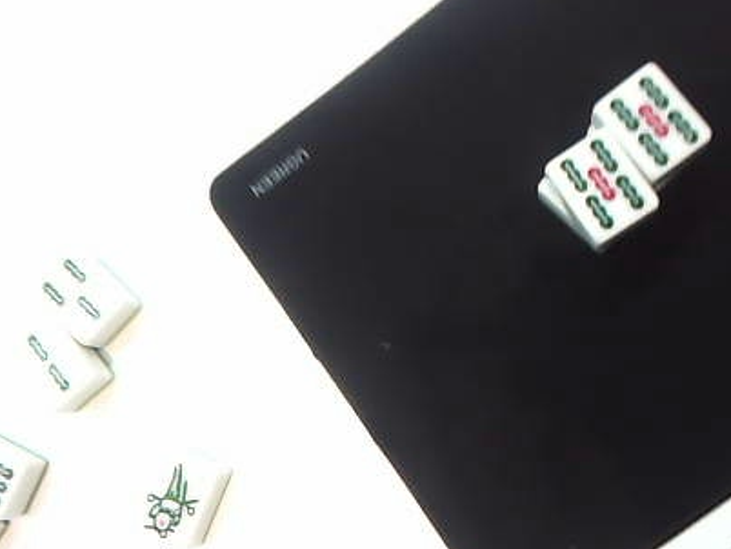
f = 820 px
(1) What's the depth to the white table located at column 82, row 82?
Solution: 488 millimetres
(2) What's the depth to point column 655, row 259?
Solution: 398 millimetres
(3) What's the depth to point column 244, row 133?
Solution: 461 millimetres
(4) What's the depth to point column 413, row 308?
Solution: 422 millimetres
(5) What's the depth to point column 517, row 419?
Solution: 402 millimetres
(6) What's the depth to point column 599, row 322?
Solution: 400 millimetres
